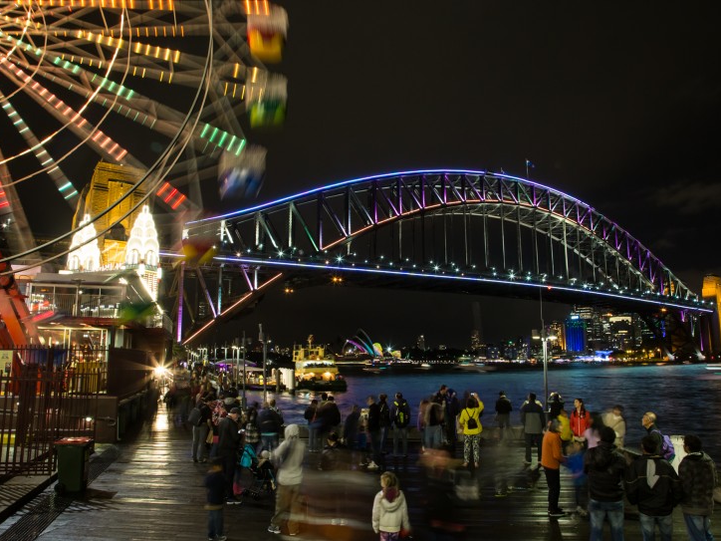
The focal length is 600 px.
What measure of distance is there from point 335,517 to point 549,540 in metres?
3.09

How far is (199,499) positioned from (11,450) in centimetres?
560

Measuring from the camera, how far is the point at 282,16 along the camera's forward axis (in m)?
15.8

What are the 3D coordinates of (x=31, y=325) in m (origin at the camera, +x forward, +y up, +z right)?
(21.27, -1.94, -11.63)

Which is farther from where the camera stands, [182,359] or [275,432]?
[182,359]

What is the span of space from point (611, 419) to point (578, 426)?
0.76 metres

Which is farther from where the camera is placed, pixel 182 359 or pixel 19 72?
pixel 182 359

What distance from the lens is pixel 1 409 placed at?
51.0ft

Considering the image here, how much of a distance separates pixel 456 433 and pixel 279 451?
9.24 m

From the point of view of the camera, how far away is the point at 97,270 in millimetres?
31891

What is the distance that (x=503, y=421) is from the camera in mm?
16006

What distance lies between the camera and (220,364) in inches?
2859

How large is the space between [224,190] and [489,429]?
10.1 m

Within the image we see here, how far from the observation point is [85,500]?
32.7 feet

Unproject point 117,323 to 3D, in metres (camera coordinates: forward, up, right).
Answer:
(26.38, -2.32, -10.68)

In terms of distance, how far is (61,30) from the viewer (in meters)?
14.0

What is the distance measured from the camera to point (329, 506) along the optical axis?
31.3ft

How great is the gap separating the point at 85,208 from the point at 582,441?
5801 cm

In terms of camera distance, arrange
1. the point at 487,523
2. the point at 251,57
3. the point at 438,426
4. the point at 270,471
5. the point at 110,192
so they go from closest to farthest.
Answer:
the point at 487,523, the point at 270,471, the point at 438,426, the point at 251,57, the point at 110,192

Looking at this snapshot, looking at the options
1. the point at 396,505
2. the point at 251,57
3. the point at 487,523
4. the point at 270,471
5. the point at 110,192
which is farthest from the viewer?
the point at 110,192

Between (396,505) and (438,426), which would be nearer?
(396,505)

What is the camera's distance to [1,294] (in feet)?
61.1

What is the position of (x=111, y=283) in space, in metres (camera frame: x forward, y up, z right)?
(29.08, -0.63, -12.06)
